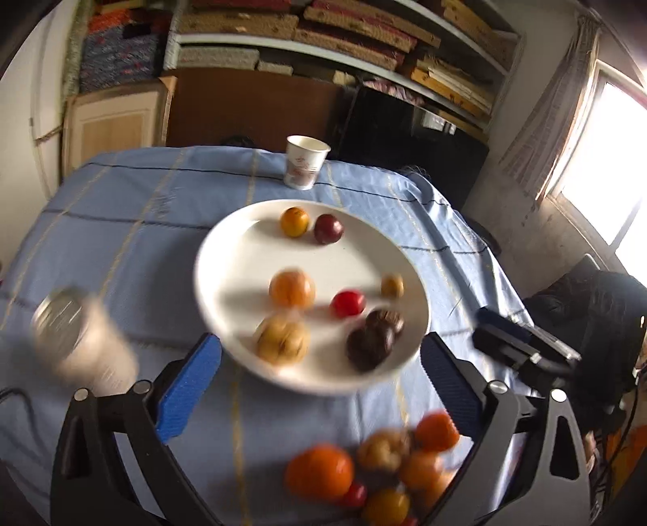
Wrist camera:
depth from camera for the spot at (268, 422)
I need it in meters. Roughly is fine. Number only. 0.17
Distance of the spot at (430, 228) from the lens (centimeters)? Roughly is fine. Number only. 47
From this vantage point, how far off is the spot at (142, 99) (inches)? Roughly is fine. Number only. 28
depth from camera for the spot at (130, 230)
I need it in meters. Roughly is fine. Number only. 0.26
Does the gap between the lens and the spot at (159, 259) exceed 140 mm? Yes.
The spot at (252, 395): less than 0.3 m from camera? Yes.
